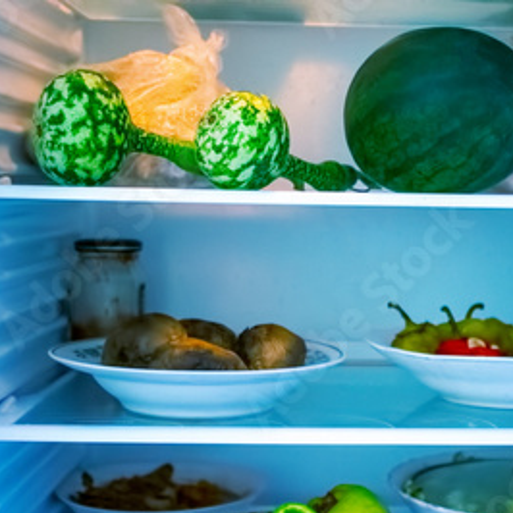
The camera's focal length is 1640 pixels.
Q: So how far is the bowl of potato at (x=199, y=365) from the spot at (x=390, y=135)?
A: It comes to 20.8 cm.
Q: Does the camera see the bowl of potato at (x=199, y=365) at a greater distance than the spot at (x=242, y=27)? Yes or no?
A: no
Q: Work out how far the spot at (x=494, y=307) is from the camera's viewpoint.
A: 139.3 cm or so.
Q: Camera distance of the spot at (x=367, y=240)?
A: It's about 138.2 cm away.
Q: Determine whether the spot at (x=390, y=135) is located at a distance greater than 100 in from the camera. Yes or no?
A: no
